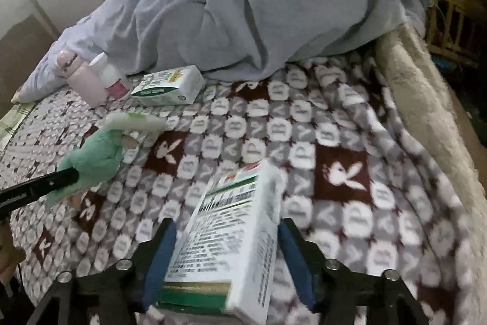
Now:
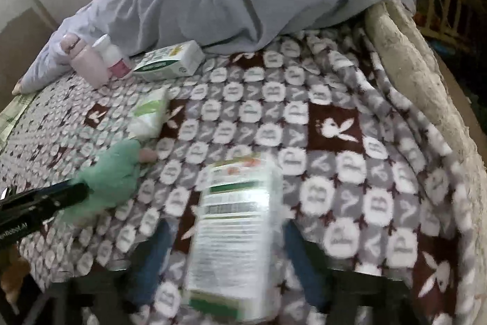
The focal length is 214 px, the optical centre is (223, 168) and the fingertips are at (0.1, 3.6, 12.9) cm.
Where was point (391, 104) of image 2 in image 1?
[402, 149]
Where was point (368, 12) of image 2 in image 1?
[379, 41]
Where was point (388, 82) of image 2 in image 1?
[400, 123]
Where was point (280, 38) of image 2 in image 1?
[286, 65]
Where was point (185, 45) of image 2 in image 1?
[185, 71]
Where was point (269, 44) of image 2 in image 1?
[274, 73]
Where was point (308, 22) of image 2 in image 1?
[317, 50]
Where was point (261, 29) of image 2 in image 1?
[266, 57]
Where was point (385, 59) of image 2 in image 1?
[397, 94]
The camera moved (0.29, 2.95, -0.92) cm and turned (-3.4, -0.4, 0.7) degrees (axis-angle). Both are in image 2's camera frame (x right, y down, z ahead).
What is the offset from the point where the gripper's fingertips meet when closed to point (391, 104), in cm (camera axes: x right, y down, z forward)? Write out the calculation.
In image 1: (402, 149)
Lens distortion: too large to triangulate
Estimated depth: about 13.8 cm
Right of the camera: about 14.7 cm
Down from the camera: about -5.6 cm
From the fingertips = (right, down, depth) - fingertips = (14.7, -5.6, 13.8) - (0.1, 3.6, 12.9) = (14.6, -9.2, 0.9) cm
Would closing now pinch that exact spot? no
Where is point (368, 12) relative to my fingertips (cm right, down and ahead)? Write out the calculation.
In image 1: (379, 41)
Lens distortion: too large to triangulate
Estimated depth: about 14.9 cm
Right of the camera: about 16.3 cm
Down from the camera: about -17.6 cm
From the fingertips = (right, down, depth) - fingertips = (16.3, -17.6, 14.9) - (0.1, 3.6, 12.9) = (16.2, -21.2, 2.0) cm
Would closing now pinch that exact spot? no
